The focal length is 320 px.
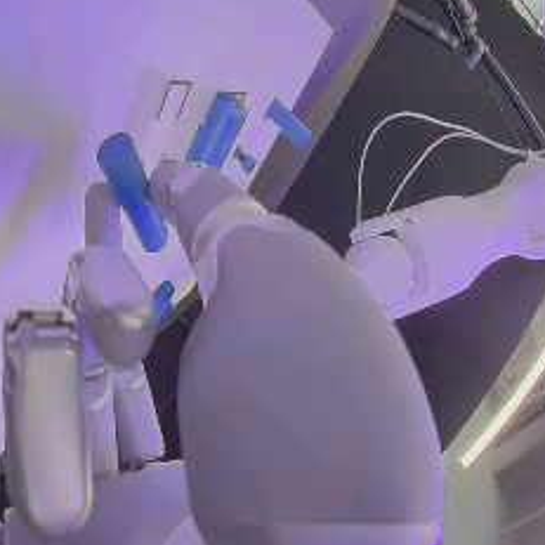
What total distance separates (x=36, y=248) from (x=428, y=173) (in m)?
0.805

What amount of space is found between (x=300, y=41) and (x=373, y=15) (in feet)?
1.020

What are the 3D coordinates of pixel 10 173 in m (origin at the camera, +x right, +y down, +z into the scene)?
(-0.094, -0.031, 0.087)

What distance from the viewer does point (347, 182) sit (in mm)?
774

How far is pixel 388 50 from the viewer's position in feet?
2.192

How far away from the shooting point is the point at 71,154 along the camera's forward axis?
0.113 meters

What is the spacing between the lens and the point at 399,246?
0.402 meters

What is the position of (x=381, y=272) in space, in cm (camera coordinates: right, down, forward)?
(13.4, 0.0, 39.0)

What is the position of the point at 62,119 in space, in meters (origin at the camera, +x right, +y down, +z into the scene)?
(-0.078, -0.050, 0.098)

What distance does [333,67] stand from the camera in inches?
17.29

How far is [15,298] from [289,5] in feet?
0.795

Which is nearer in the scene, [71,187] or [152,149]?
[71,187]

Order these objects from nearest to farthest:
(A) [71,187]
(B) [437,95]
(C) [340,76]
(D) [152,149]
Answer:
(A) [71,187]
(D) [152,149]
(C) [340,76]
(B) [437,95]

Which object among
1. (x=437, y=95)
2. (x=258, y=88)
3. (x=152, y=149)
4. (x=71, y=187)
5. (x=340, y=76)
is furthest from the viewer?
(x=437, y=95)

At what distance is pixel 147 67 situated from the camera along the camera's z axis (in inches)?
4.93

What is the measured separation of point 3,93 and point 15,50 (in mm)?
12

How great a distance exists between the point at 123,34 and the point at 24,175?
6.1 cm

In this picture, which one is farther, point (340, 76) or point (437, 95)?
point (437, 95)

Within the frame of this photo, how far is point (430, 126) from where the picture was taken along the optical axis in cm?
68.7

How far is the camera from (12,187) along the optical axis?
0.092 metres

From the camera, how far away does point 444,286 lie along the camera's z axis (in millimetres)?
403

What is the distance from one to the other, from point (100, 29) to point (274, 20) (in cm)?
15.0

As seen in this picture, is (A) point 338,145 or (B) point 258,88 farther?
(A) point 338,145
